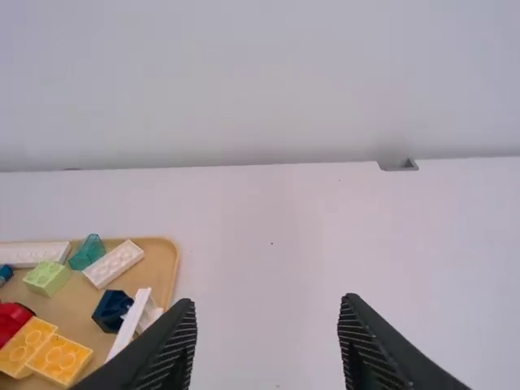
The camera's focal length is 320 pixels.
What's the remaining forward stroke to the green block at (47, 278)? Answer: 20.5 cm.
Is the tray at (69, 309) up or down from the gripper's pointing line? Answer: Down.
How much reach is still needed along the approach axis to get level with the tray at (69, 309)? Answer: 18.5 cm.
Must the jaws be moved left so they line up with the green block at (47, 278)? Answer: Yep.
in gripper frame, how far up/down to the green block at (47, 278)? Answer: 16.2 cm down.
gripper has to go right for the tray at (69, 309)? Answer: Nope.
